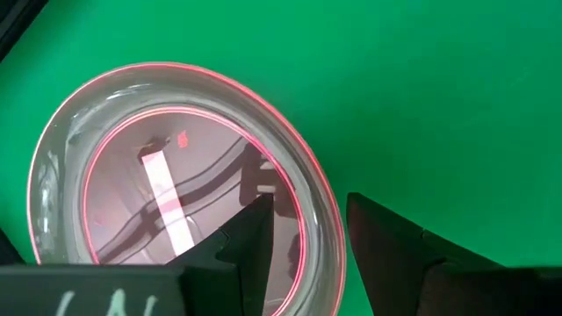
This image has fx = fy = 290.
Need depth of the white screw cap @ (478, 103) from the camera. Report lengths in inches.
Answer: The camera can't see the white screw cap from here.
I'd like the distance from the camera to the surface at (248, 128). Report lengths in inches.
Answer: roughly 5.0 inches
In this picture, how far from the camera is the small translucent pink plate @ (132, 175)? Report lengths in inches.
Answer: roughly 5.8 inches
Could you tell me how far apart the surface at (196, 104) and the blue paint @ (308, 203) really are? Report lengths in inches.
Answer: I can't spot any blue paint.
